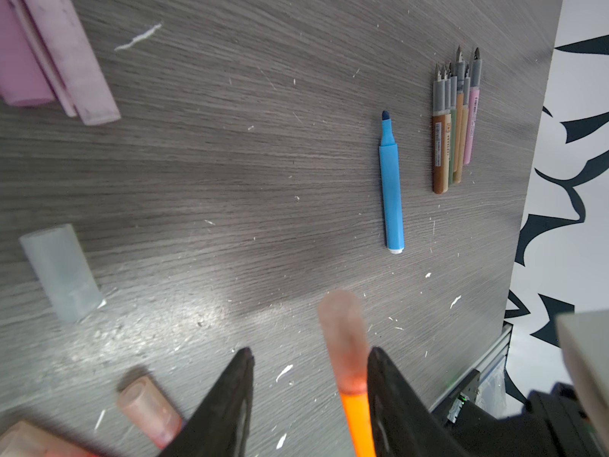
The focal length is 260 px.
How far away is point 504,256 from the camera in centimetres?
49.7

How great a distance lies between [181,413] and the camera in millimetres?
160

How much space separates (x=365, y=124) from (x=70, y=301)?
0.685 ft

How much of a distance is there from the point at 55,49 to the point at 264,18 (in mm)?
99

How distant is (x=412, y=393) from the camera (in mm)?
72

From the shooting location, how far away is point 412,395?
7.1 cm

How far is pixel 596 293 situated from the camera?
0.505 meters

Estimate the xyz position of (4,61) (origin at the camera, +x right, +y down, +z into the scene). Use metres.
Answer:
(-0.100, -0.052, 0.085)

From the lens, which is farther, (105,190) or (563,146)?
(563,146)

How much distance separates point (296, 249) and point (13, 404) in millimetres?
151

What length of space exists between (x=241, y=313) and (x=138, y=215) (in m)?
0.084

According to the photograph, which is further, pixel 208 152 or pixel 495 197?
pixel 495 197

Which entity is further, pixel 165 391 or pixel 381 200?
pixel 381 200

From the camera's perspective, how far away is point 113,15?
10.6 centimetres

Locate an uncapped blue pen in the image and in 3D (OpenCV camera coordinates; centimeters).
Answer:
(391,189), at (7.7, -3.3, 22.4)

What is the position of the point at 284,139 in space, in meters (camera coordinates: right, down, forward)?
(-0.013, -0.055, 0.166)

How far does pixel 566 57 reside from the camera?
1.637 feet

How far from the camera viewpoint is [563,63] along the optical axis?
504 millimetres
